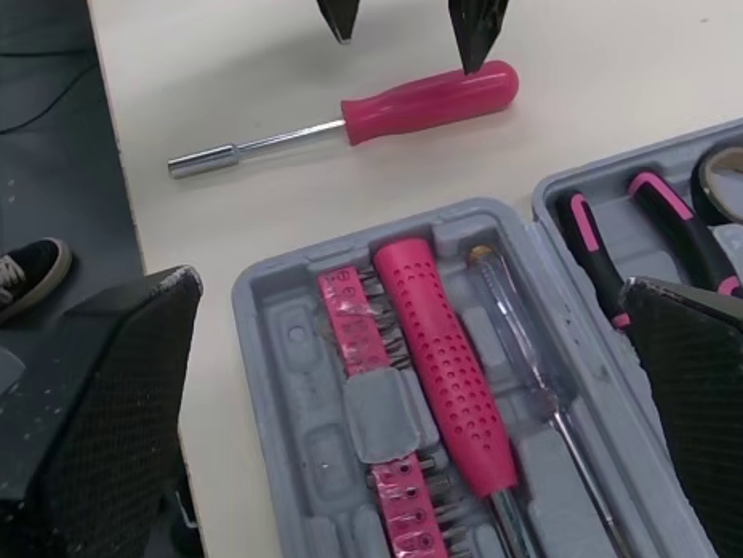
Treating the picture as a map oriented with south at the top, which is further south: the pink perforated handle or the pink bit strip?

the pink perforated handle

Suppose a cable pulls the pink perforated handle and the pink bit strip toward the lens at the same speed. Does the pink bit strip arrive first?

yes

